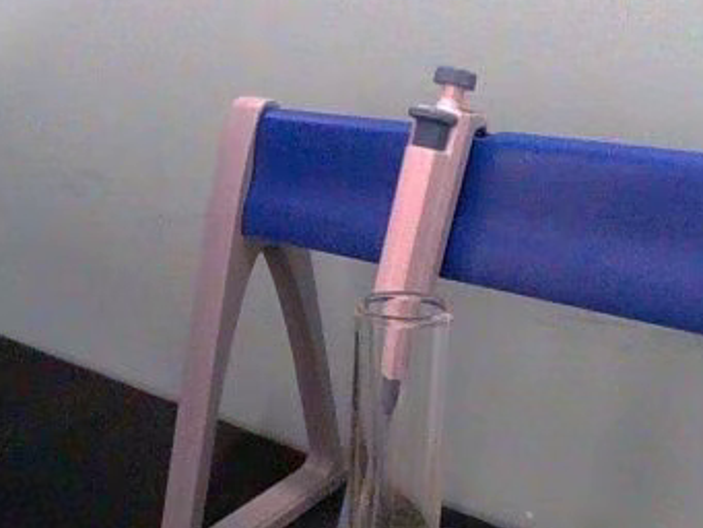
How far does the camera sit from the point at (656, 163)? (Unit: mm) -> 316 millimeters
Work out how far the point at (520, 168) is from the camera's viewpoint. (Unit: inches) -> 13.6 inches
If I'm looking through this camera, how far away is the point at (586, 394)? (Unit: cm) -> 47.3 centimeters
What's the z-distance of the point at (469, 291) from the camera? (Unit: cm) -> 50.3 centimeters
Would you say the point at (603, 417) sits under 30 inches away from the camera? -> Yes
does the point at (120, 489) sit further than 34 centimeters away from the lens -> Yes
